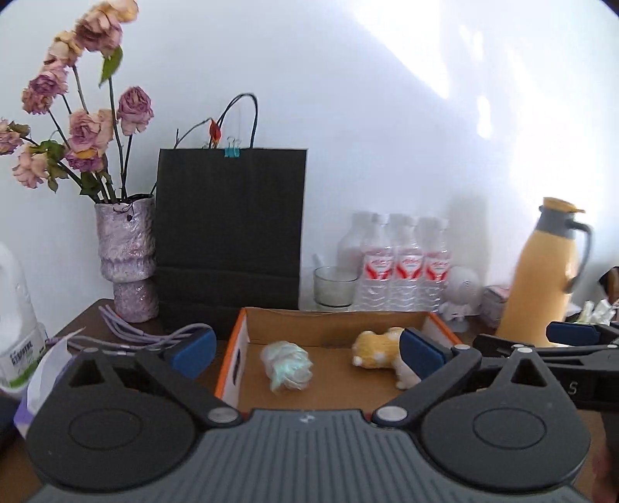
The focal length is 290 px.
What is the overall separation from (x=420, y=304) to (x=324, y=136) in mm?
384

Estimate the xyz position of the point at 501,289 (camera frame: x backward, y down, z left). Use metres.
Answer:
(-0.582, 0.070, -0.463)

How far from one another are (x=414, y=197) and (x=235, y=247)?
0.356 meters

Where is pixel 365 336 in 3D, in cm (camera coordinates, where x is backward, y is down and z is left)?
(-43.7, 12.0, -8.7)

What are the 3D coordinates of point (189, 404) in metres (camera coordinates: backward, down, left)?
(-0.061, 0.036, 0.030)

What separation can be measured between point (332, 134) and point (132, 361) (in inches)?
20.07

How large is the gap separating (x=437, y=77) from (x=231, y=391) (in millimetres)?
660

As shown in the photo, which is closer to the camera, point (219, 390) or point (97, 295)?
point (219, 390)

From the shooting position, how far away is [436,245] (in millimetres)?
538

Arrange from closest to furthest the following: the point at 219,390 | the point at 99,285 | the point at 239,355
1. the point at 219,390
2. the point at 239,355
3. the point at 99,285

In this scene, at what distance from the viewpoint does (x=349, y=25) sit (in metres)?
0.429

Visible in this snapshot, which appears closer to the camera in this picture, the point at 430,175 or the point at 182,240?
the point at 182,240

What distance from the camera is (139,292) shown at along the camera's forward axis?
0.481 metres

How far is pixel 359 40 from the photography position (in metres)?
0.440

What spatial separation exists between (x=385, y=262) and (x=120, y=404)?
50.7 cm

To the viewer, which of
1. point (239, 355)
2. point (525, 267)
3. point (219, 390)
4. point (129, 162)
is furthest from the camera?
point (129, 162)

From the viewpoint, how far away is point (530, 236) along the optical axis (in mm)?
431

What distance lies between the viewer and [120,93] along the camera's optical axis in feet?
1.447

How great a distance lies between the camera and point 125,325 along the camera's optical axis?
42.3 cm

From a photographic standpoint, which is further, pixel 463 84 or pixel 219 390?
pixel 463 84

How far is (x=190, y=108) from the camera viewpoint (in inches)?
18.46

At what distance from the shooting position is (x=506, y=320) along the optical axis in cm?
46.5
